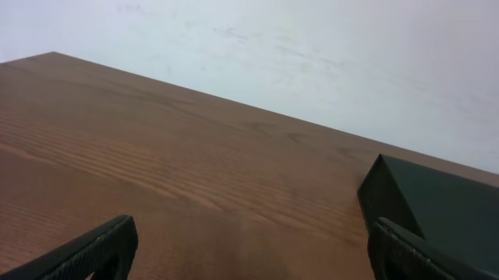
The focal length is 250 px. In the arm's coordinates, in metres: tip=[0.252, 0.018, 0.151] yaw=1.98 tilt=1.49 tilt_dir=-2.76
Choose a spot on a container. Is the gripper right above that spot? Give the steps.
Container: pixel (437, 203)
Going straight down, the gripper lands: below the image
Offset right in the image ≈ 0.255 m
Offset up in the image ≈ 0.156 m
Image right, in the arm's axes = (cos(yaw), sin(yaw)) = (cos(1.98), sin(1.98)) = (-0.398, 0.917)
Image up, in the arm's axes = (-sin(yaw), cos(yaw)) = (-0.917, -0.398)
Move = offset right · image right + offset up · image up = 0.255 · (-0.398, 0.917) + 0.156 · (-0.917, -0.398) = (-0.245, 0.172) m
Goal = tip + move = (0.252, 0.018) + (-0.245, 0.172) = (0.007, 0.190) m
Length of the move = √((-0.245)² + 0.172²) = 0.299 m
Lined up (within 0.02 m)? 0.299 ≥ 0.02, so no
